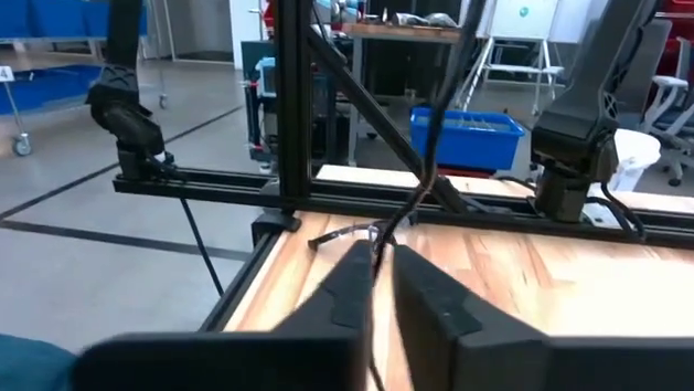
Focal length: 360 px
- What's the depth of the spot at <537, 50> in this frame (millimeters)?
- ~4288mm
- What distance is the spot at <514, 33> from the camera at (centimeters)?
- ~410.8cm
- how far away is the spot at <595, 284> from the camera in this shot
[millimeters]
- ~376mm
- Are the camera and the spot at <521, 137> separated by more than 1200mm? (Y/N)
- Y
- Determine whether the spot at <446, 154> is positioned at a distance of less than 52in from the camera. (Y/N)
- N
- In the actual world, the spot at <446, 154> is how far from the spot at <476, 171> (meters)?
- ~0.208m
